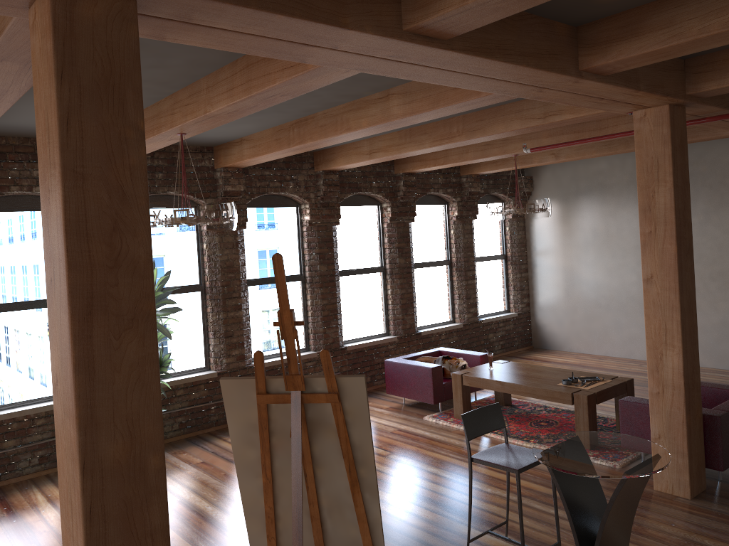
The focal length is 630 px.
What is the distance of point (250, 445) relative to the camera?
120 inches

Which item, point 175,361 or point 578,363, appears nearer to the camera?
point 175,361

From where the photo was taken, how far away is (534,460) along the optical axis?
398 centimetres

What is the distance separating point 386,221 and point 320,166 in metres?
1.57

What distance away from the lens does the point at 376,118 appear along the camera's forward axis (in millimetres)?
5274

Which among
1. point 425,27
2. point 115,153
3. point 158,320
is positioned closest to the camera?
point 115,153

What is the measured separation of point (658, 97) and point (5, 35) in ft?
13.6

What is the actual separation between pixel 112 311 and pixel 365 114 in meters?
3.60

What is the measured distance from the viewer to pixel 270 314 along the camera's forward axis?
8.25 meters

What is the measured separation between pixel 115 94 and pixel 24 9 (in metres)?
0.51

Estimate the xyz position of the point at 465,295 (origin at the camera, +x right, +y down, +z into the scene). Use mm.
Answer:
(1668, 854, 10442)

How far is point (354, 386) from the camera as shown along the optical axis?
2.86 metres

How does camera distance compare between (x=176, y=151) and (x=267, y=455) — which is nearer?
(x=267, y=455)

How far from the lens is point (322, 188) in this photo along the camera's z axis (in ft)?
27.6

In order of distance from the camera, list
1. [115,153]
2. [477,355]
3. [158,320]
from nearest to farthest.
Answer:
[115,153]
[158,320]
[477,355]

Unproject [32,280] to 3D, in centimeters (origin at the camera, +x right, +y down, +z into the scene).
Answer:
(-342, 38, 650)

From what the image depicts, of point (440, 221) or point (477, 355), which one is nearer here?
point (477, 355)

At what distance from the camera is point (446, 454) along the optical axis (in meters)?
6.23

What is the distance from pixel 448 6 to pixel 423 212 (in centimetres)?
753

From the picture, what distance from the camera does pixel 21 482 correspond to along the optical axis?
6.16 m

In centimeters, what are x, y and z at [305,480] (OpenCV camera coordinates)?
(-28, 114, 303)

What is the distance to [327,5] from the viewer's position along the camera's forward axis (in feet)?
8.63

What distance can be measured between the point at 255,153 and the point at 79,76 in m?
4.75
